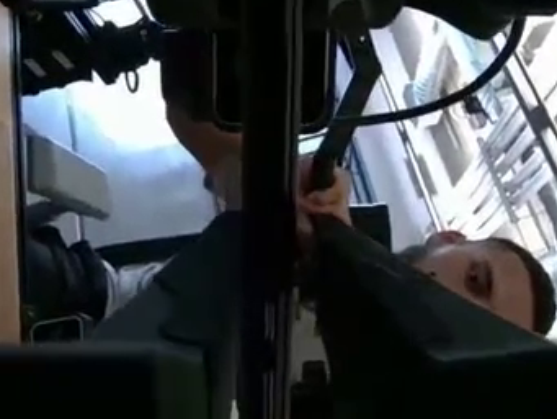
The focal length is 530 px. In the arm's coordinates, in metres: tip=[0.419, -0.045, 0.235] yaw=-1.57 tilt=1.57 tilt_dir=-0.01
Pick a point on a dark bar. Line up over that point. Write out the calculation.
Dark bar: pixel (270, 95)
Where the gripper would land: left of the image
Error right in the image ~ -0.035 m (as if seen from straight overhead; perspective puts the point's pixel right of the landing spot)
Error up in the image ~ -0.015 m
Image right, in the arm's axes = (cos(yaw), sin(yaw)) = (cos(-1.57), sin(-1.57)) = (0.001, -1.000)
Image up, in the arm's axes = (-sin(yaw), cos(yaw)) = (1.000, 0.001)
Move = error right * image right + error up * image up = -0.035 * (0.001, -1.000) + (-0.015) * (1.000, 0.001) = (-0.015, 0.035) m
New position = tip + move = (0.419, -0.045) + (-0.015, 0.035) = (0.404, -0.010) m
Length of the move = sqrt((-0.015)**2 + 0.035**2) = 0.038 m
Already lined up (within 0.02 m)? 0.038 >= 0.02, so no
